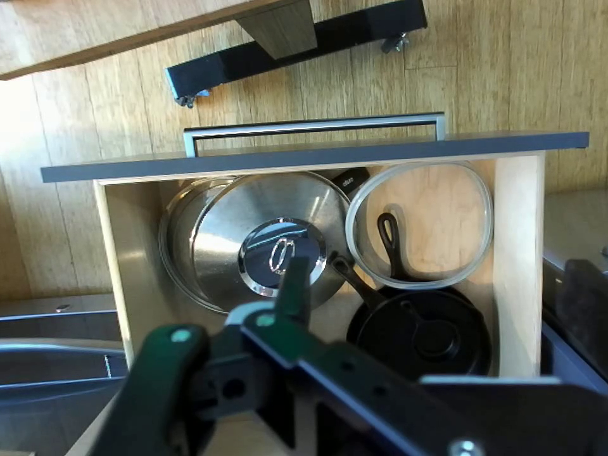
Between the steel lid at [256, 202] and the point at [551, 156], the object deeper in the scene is the point at [551, 156].
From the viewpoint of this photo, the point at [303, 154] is 0.561 m away.
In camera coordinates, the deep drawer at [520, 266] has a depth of 0.697 m.
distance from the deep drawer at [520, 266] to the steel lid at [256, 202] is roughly 0.427 m
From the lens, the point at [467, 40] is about 1.149 m away.
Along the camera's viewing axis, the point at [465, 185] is 0.793 m out.
